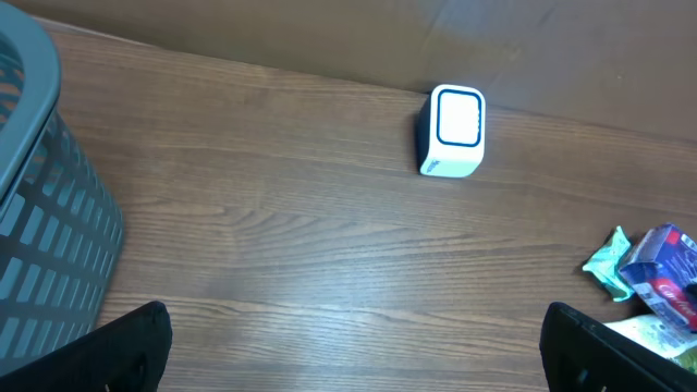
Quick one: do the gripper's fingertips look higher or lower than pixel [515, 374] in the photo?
Higher.

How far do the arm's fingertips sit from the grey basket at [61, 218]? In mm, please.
Approx. 304 mm.

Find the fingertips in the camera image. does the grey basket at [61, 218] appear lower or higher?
Higher.

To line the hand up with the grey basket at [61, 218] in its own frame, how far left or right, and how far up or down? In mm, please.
Left 236 mm and down 69 mm.

